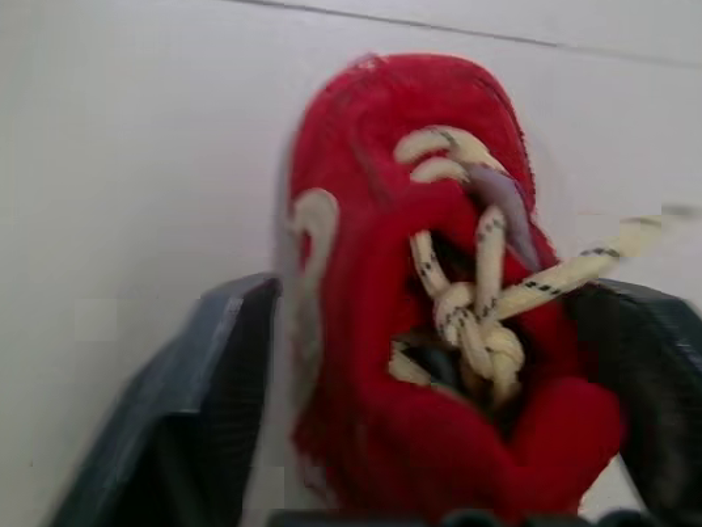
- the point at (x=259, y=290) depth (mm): 88
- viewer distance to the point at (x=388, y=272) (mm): 88
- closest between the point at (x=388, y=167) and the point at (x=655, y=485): point at (x=655, y=485)
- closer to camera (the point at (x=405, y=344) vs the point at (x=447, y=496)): point at (x=447, y=496)
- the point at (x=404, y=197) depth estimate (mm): 95
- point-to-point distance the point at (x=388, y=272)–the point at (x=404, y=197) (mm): 15
